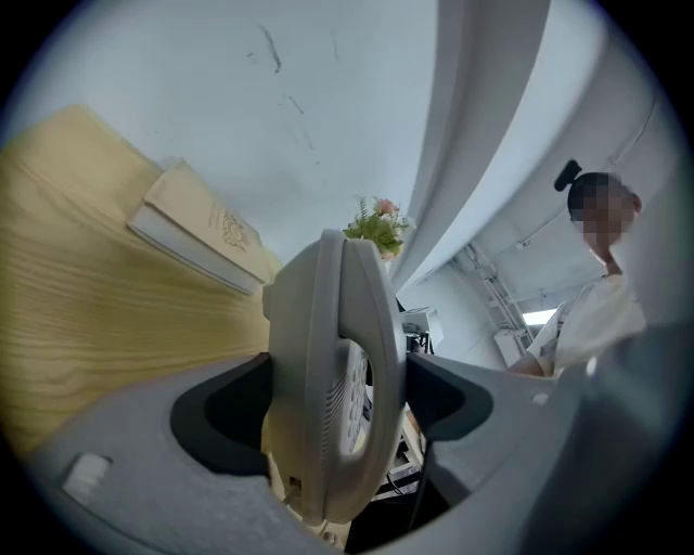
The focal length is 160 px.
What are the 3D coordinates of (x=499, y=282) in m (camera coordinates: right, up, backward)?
(2.483, -0.107, -2.084)

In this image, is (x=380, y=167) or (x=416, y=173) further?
(x=416, y=173)

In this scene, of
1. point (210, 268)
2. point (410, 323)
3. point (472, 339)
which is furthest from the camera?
point (472, 339)

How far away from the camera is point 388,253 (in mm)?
359

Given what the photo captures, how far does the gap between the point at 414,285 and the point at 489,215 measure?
202.6cm

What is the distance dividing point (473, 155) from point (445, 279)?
3.064 m

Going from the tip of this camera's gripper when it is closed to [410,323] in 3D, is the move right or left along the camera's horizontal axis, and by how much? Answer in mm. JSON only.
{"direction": "right", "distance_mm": 101}

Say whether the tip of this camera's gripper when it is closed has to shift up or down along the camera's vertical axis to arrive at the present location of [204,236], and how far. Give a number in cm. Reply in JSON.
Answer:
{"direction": "up", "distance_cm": 10.1}

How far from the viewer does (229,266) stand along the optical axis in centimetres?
20.6

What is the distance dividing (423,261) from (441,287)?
7.437ft

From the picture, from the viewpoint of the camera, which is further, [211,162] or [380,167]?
[380,167]

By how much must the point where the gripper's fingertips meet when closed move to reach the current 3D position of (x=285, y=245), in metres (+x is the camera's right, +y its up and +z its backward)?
(-0.202, 0.151, -0.396)

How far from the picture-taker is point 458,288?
2.887m

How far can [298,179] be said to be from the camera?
0.336 m

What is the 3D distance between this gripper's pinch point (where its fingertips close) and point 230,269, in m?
0.212

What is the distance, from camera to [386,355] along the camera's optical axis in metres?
0.063

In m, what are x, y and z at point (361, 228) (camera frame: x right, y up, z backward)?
(0.035, 0.107, -0.358)

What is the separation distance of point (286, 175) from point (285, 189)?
0.036 metres

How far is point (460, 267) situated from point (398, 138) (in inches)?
129.34

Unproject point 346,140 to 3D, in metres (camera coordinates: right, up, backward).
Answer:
(0.001, 0.302, -0.304)

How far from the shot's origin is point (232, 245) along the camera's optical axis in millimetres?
218

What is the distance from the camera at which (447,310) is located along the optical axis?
2.847m

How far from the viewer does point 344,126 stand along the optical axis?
27.1cm

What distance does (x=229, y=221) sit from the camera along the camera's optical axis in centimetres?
23.6

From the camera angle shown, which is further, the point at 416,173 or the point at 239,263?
the point at 416,173

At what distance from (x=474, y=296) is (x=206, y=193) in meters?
3.850

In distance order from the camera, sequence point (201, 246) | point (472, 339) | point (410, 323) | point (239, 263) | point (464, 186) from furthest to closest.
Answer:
1. point (472, 339)
2. point (464, 186)
3. point (410, 323)
4. point (239, 263)
5. point (201, 246)
